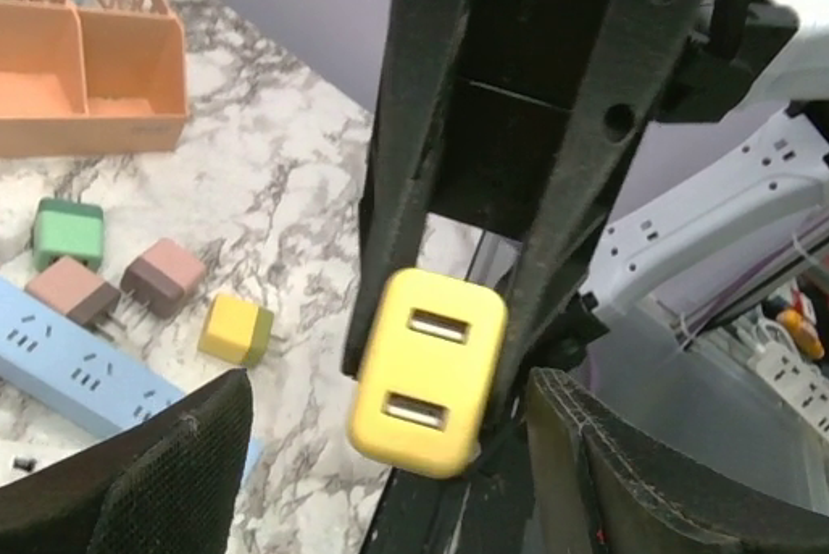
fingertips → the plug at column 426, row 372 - 0.5 in.
